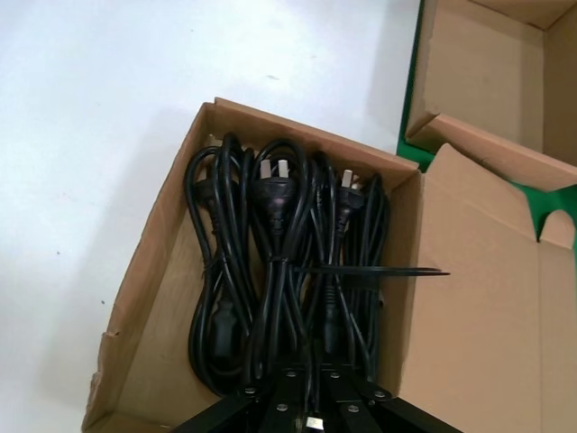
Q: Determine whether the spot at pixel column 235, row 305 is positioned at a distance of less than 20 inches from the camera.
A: yes
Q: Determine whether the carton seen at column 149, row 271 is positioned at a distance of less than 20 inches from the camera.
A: yes
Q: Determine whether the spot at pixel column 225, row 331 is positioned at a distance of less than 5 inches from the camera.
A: no
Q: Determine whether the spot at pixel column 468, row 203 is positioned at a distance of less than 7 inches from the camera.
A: no
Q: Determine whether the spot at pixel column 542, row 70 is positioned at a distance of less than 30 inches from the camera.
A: yes
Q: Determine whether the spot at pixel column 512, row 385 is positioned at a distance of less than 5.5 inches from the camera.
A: no
